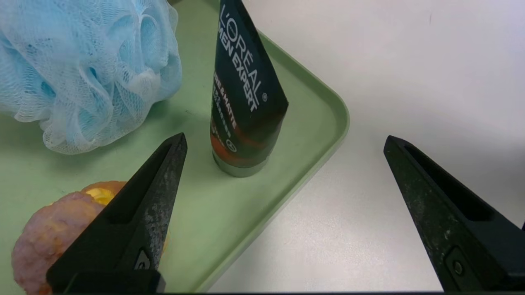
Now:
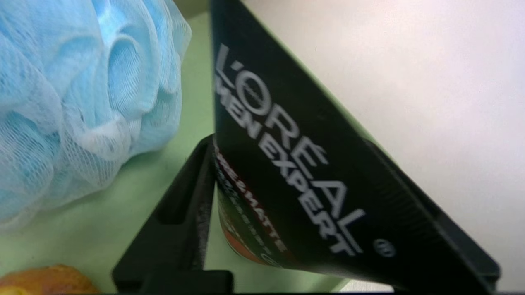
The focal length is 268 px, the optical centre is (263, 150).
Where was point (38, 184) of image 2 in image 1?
[105, 117]
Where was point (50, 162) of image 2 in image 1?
[110, 102]
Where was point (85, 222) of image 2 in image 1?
[119, 163]
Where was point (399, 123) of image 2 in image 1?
[341, 70]
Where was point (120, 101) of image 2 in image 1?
[147, 59]
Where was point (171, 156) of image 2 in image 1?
[174, 111]
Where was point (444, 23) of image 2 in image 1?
out of view
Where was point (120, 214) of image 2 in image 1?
[145, 155]
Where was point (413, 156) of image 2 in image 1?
[352, 92]
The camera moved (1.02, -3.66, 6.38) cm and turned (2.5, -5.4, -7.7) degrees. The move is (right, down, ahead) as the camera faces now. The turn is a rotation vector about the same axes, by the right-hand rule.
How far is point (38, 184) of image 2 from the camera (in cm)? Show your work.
In image 1: (105, 117)
Lens distortion: small
With the camera's turn undone = (105, 117) rotated by (-2.5, 5.4, 7.7) degrees = (143, 112)
Shift in x = 143 - 38 = 105 px
Pixels from centre = 143 - 263 = -120 px
Depth = (focal length * move right - pixels from centre * move ahead) / shift = (268 * 1.02 - (-120) * 6.38) / 105 = (273.36 - (-765.6)) / 105 = 1038.96 / 105 = 9.9 cm
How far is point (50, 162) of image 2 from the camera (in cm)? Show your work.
In image 1: (110, 102)
Lens distortion: small
With the camera's turn undone = (110, 102) rotated by (-2.5, 5.4, 7.7) degrees = (149, 99)
Shift in x = 149 - 50 = 99 px
Pixels from centre = 149 - 263 = -114 px
Depth = (focal length * move right - pixels from centre * move ahead) / shift = (268 * 1.02 - (-114) * 6.38) / 99 = (273.36 - (-727.32)) / 99 = 1000.68 / 99 = 10.1 cm
